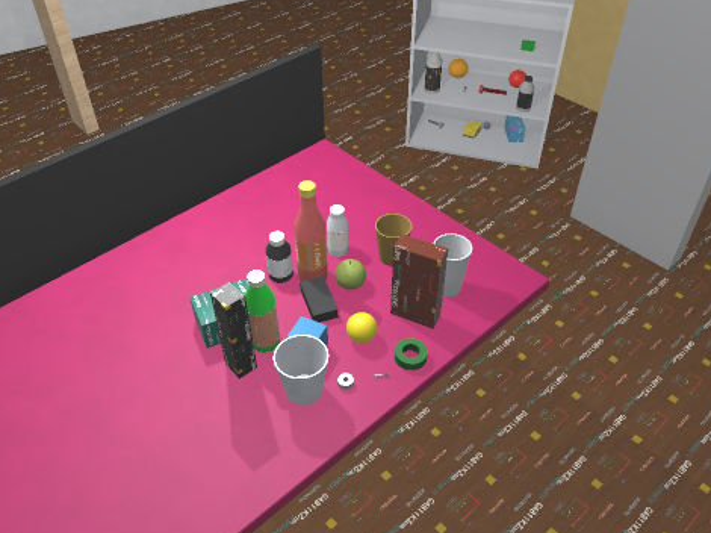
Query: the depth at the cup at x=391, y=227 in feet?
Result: 4.7 feet
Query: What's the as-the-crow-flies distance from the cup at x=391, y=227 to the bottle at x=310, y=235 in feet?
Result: 0.7 feet
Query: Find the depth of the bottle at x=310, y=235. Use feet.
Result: 4.2 feet
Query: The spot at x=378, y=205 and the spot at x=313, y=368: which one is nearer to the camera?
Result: The spot at x=313, y=368
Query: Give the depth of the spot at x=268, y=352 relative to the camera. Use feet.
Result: 4.2 feet
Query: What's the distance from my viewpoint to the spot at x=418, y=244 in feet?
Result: 4.0 feet
